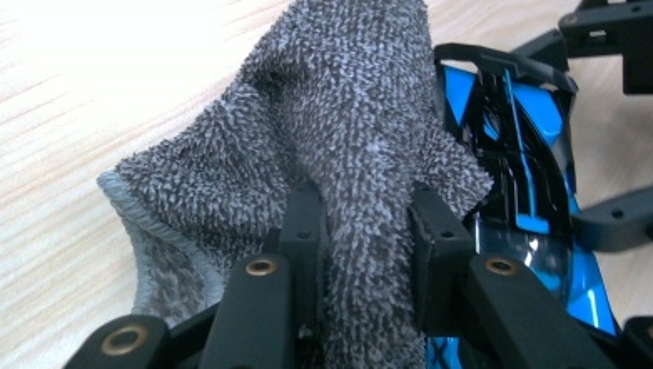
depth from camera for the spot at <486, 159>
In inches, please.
5.5 inches
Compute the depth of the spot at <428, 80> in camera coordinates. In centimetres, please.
10.4 centimetres
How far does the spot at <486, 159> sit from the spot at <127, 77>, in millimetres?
163 millimetres
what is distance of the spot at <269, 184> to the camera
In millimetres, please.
103 millimetres
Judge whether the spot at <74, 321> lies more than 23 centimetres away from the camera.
no
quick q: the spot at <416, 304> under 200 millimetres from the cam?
yes
